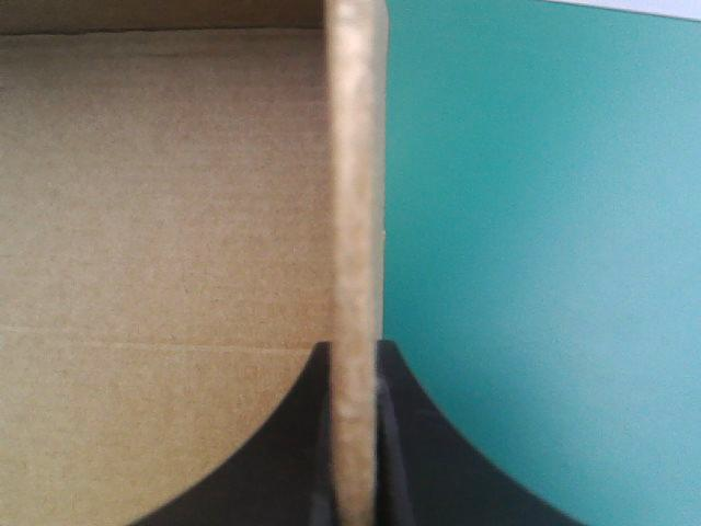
(1) How do pixel (694, 472) and pixel (503, 387) compare, which is closer to the camera? Reply in plain English.
Solution: Pixel (694, 472) is closer.
(2) Of the two, pixel (90, 381) and pixel (670, 204), which one is farther back? Reply in plain English.
Solution: Pixel (670, 204) is further.
(3) Tell me the distance from the viewpoint to pixel (441, 301). Use centimetres. Reply in plain English.
Solution: Estimated at 38.6 cm.
(4) Ranking pixel (149, 249) and pixel (608, 214) by distance from the camera, which comes out farther? Reply in plain English.
Solution: Pixel (608, 214) lies farther out.
